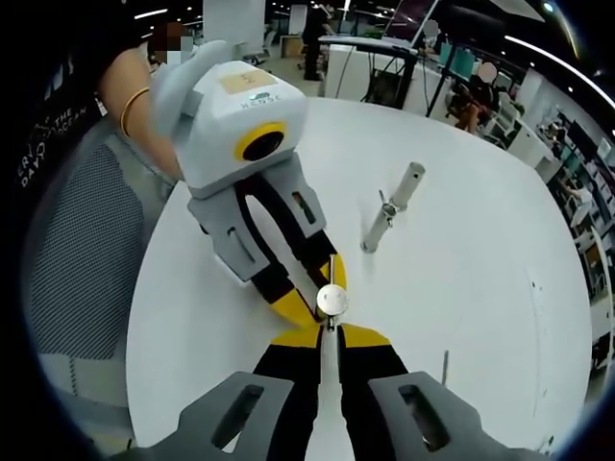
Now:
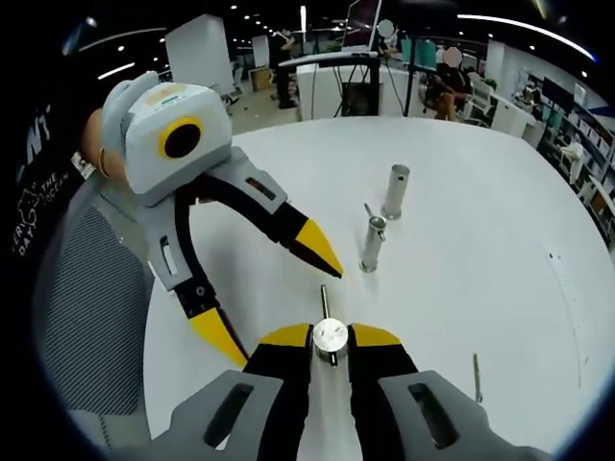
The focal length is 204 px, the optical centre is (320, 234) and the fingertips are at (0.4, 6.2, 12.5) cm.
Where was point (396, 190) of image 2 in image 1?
[409, 185]
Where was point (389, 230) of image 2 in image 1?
[397, 218]
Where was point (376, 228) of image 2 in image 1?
[387, 214]
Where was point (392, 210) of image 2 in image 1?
[400, 202]
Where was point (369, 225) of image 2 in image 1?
[381, 210]
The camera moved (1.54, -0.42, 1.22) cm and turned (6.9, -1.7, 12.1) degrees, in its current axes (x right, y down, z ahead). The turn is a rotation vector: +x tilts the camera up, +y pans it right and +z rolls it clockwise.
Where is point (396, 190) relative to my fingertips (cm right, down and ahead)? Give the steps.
Match in image 1: (409, 185)
Lens distortion: small
Corrected for the turn = (409, 185) rotated by (-6.9, 1.7, -12.1) degrees = (404, 192)
Parallax in x = 404 - 396 = 8 px, too small to triangulate
Estimated depth ~ 20.0 cm
Right of the camera ~ 8.0 cm
Down from the camera ~ -4.7 cm
Offset = (right, down, depth) - fingertips = (8.0, -4.7, 20.0) - (0.4, 6.2, 12.5) = (7.6, -10.9, 7.5) cm
Is that point where the fingertips would close? no
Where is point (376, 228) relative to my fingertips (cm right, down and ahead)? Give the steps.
Match in image 1: (387, 214)
Lens distortion: too large to triangulate
Estimated depth ~ 14.5 cm
Right of the camera = (x - centre x) * depth / focal length = (376 - 320) * 14.5 / 204 = 4.0 cm
Down from the camera = (y - centre y) * depth / focal length = (228 - 234) * 14.5 / 204 = -0.4 cm
Offset = (right, down, depth) - fingertips = (4.0, -0.4, 14.5) - (0.4, 6.2, 12.5) = (3.6, -6.6, 2.0) cm
Is that point where the fingertips would close? no
